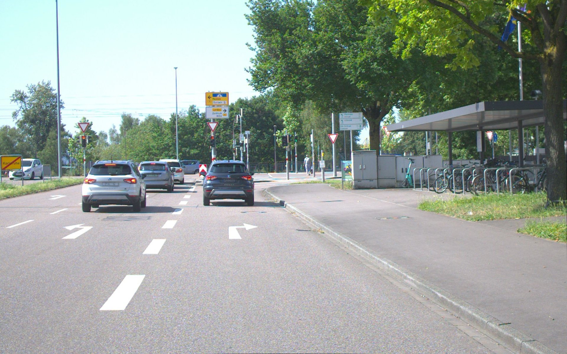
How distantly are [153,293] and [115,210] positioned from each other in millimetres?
19411

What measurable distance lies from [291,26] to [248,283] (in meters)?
33.0

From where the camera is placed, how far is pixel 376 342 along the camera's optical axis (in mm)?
8792

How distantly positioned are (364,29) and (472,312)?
35.2 m

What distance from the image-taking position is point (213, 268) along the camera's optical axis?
1442 centimetres

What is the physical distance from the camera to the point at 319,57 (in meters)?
43.0

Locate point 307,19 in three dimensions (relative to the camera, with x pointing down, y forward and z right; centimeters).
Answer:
(-675, 4467, 114)

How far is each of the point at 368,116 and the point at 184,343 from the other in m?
35.5

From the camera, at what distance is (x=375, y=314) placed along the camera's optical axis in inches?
409

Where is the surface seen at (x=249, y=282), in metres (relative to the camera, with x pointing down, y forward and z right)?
(1.38, 12.87, -0.40)

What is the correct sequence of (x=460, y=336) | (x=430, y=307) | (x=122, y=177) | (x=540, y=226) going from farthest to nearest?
(x=122, y=177) > (x=540, y=226) > (x=430, y=307) > (x=460, y=336)

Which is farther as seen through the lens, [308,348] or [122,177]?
[122,177]

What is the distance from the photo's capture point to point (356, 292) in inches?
470

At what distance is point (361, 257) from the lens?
646 inches

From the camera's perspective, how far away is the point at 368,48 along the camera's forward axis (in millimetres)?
44619

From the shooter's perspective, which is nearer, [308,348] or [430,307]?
[308,348]

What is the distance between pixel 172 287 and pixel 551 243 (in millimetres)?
6788

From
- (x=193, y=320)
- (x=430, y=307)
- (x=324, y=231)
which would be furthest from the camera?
(x=324, y=231)

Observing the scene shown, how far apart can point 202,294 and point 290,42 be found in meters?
33.3

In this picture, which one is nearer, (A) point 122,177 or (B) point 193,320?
(B) point 193,320

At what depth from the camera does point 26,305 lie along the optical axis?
10.7 meters

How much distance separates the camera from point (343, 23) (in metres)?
43.4

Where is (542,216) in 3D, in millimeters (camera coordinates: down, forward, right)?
(873, 20832, 5362)
